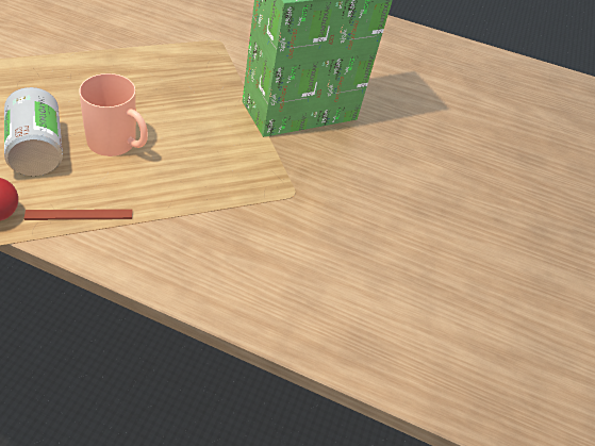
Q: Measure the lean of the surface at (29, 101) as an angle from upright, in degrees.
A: 88
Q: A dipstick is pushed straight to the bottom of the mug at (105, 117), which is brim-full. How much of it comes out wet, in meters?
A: 0.089
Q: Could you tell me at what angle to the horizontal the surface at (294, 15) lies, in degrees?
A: 90
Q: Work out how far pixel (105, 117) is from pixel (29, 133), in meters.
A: 0.102
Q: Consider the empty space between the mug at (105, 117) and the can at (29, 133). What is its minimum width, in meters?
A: 0.032
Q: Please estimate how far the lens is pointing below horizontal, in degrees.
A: 48
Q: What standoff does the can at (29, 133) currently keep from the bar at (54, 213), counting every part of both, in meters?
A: 0.061
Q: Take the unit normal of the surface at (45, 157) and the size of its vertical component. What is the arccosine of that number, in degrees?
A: 90
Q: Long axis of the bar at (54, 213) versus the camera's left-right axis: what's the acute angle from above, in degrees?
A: 9
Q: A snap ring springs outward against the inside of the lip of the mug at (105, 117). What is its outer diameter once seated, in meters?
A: 0.073
